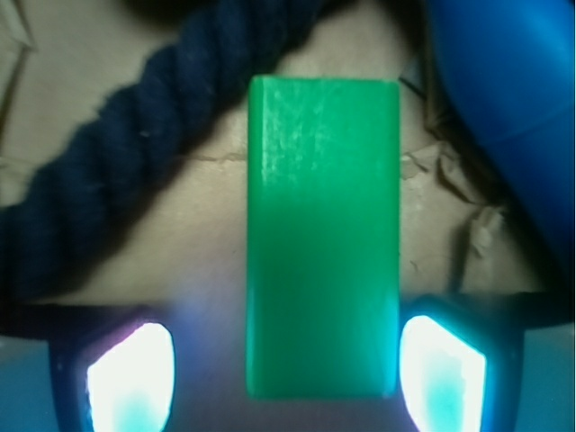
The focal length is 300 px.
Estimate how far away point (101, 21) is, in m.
0.07
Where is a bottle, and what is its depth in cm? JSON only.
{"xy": [513, 73], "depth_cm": 4.7}
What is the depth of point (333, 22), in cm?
7.0
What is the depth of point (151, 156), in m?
0.06
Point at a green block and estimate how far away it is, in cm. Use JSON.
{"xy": [324, 238], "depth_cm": 5.5}
